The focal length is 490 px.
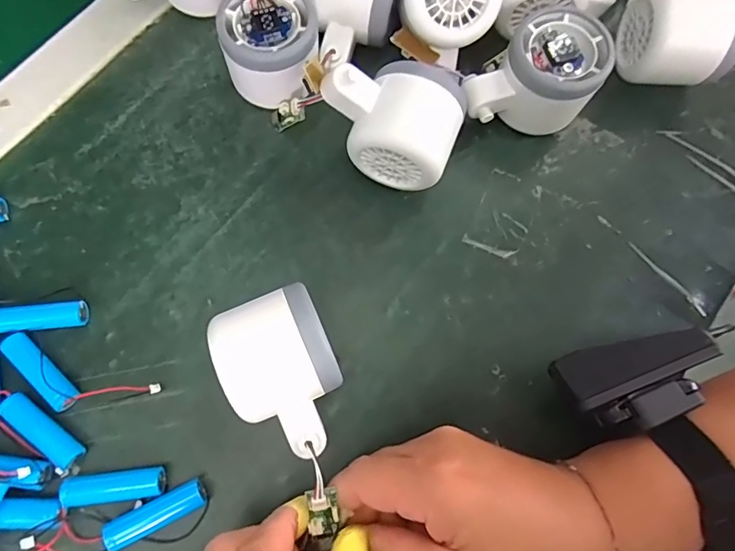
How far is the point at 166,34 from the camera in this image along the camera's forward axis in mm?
332

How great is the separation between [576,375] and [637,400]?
0.027 meters

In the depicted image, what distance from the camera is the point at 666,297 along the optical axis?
0.309m

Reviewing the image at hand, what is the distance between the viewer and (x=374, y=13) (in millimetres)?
301

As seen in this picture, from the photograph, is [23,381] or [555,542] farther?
[23,381]

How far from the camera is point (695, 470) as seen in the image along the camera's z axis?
9.11 inches

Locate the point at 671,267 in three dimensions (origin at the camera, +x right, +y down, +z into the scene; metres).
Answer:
(0.186, -0.005, 0.312)

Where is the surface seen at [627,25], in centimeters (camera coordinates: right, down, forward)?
(17.0, -16.4, 32.9)

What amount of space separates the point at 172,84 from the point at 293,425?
23.8cm

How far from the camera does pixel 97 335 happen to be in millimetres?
283

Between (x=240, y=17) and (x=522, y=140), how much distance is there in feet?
0.634

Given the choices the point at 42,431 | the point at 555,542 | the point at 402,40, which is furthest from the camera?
the point at 402,40

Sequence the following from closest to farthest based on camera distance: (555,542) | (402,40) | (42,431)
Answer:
(555,542) < (42,431) < (402,40)

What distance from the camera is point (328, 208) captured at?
0.310 meters

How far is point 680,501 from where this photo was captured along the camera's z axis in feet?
0.722

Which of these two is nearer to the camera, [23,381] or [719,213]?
[23,381]

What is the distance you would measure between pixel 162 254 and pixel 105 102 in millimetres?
115

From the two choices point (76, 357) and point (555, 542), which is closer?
point (555, 542)

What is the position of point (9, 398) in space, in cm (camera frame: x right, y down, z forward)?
(-19.5, 6.7, 26.2)

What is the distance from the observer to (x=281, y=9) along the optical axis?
11.39 inches

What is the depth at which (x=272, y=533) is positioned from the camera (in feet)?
0.720

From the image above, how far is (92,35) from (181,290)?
0.193 meters

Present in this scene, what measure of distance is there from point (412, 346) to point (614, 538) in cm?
12.9
